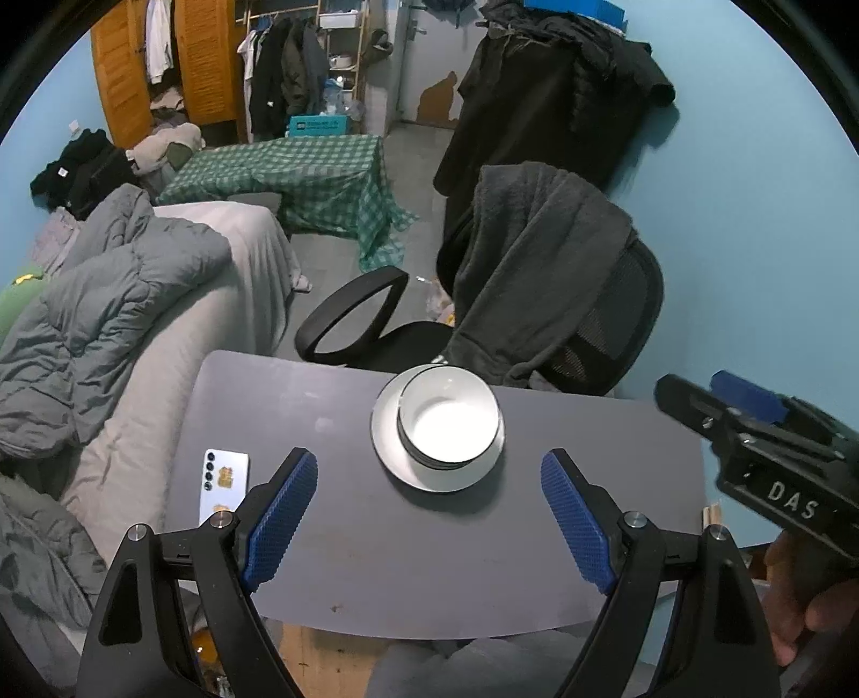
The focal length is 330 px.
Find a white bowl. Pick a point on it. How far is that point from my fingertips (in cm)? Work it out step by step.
Where the fingertips would meet: at (427, 447), depth ~ 13.1 cm
White bowl: at (449, 415), depth ~ 34.8 cm
Ahead = object depth - fingertip depth = 34.8 - 13.1 = 21.7 cm
Right of the fingertips ~ 2.3 cm
Down from the fingertips ~ 2.2 cm
Straight-line distance = sqrt(ahead**2 + right**2 + down**2) = sqrt(21.7**2 + 2.3**2 + 2.2**2) = 21.9 cm
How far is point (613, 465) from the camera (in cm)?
45.4
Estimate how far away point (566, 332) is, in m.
0.579
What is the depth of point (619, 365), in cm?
50.5
